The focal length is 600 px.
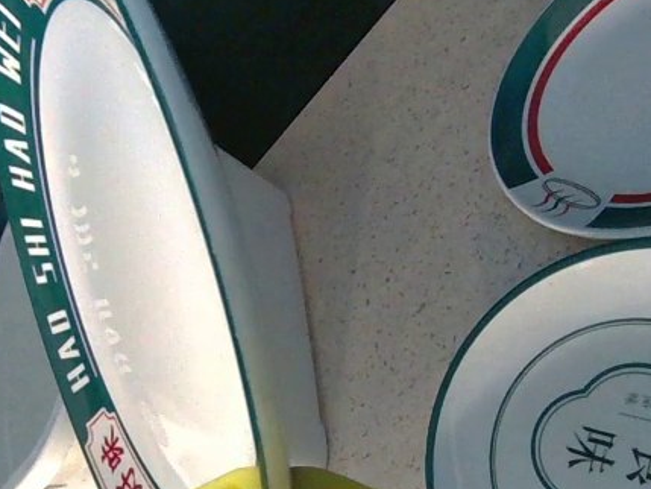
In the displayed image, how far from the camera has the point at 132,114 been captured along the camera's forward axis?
138mm

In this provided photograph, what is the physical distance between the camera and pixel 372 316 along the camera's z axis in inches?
15.21

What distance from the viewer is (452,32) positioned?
1.469 feet

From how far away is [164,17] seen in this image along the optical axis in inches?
19.55

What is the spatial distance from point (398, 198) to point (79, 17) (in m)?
0.307

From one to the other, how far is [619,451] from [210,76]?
1.431 feet

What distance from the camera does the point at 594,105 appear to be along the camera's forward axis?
12.81 inches

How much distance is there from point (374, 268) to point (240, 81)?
24.3 cm

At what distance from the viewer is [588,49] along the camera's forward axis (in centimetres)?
34.0

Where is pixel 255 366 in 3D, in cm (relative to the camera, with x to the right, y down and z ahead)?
(-0.9, 1.5, 7.2)

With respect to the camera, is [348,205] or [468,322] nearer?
[468,322]

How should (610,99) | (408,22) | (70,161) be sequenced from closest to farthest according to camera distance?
(70,161)
(610,99)
(408,22)

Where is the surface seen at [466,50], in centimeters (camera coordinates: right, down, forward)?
(9.7, -13.3, 42.8)

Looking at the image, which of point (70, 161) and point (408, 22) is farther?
point (408, 22)

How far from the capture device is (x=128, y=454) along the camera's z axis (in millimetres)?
183

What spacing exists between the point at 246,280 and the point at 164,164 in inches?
2.97

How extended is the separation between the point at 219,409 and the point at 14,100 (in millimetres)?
106

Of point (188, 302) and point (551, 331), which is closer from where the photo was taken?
point (188, 302)

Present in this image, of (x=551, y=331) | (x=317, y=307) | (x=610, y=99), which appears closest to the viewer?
(x=551, y=331)

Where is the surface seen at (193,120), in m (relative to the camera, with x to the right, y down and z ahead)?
(-0.016, -0.015, 0.071)

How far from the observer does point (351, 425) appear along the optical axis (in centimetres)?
36.0

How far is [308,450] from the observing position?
1.153ft

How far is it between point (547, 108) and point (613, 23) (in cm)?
5.3
